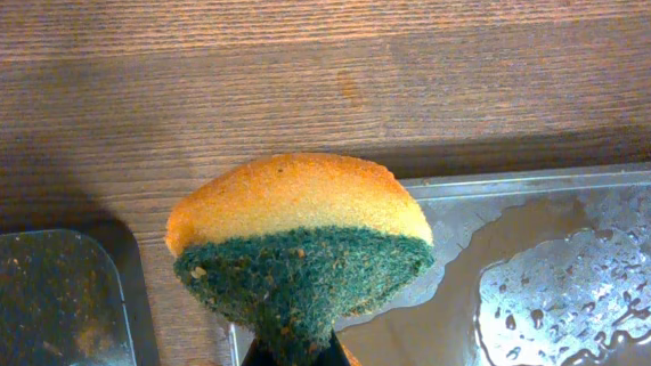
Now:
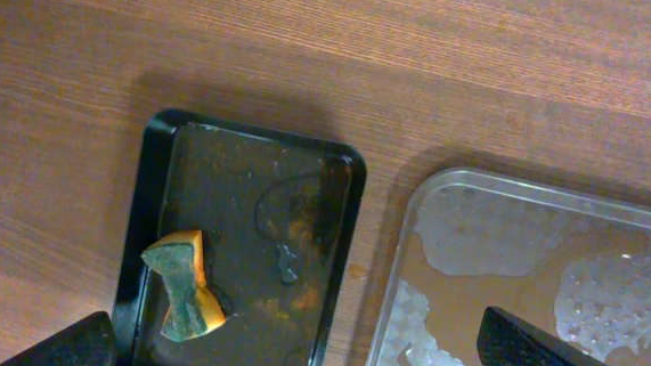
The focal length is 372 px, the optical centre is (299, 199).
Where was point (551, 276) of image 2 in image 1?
[465, 294]
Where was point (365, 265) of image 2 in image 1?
[207, 355]
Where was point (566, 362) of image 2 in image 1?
on the gripper
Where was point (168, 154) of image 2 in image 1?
out of view
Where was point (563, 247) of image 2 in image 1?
[472, 251]
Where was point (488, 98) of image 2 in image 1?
[298, 61]
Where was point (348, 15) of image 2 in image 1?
out of view
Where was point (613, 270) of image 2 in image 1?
[546, 260]
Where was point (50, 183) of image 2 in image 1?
out of view
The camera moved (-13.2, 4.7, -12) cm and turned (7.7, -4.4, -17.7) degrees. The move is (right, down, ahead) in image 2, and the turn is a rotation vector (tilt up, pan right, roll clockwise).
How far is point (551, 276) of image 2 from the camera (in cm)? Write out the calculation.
Match in image 1: (465, 294)
Lens distortion: small
Without the rotation = (465, 294) rotated by (-7.7, 4.4, 17.7) degrees = (462, 409)
Shift in y = 409 − 276 = 133 px
Pixels from centre = 409 − 199 = 210 px
Depth = (focal length × move down − pixels from centre × move ahead) / shift = (372 × 4.7 − 210 × (-12)) / 133 = (1748.4 − (-2520)) / 133 = 4268.4 / 133 = 32.1 cm
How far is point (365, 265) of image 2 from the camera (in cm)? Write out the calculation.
Match in image 1: (207, 355)
Lens distortion: small
Without the rotation = (207, 355) rotated by (-7.7, 4.4, 17.7) degrees = (179, 379)
Shift in x = 179 − 365 = -186 px
Pixels from centre = 179 − 299 = -120 px
Depth = (focal length × move right − pixels from centre × move ahead) / shift = (372 × (-13.2) − (-120) × (-12)) / (-186) = (-4910.4 − 1440) / (-186) = -6350.4 / (-186) = 34.1 cm
